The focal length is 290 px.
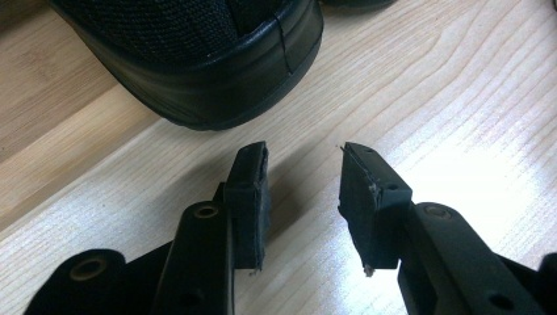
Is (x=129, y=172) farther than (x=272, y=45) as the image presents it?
Yes

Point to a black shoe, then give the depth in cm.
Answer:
(197,59), 8.2 cm

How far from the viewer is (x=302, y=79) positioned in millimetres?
140

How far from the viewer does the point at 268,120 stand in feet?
0.45

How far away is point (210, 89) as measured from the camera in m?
0.09

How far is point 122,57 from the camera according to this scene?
0.09 m

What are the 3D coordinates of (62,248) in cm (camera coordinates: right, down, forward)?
(-9.5, 4.0, 12.5)

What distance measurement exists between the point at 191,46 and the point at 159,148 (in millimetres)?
68

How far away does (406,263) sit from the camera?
0.07 m

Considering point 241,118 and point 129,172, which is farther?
point 129,172

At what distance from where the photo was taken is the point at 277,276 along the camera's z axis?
124 millimetres

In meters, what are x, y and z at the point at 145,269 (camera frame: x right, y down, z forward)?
(-0.030, 0.025, 0.064)

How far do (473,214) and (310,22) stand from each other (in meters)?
0.11

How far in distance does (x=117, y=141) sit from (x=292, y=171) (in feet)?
0.26

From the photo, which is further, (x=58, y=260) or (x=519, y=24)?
(x=519, y=24)

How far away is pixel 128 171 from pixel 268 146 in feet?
0.22

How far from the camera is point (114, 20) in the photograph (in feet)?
0.25

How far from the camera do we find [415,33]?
5.70 inches
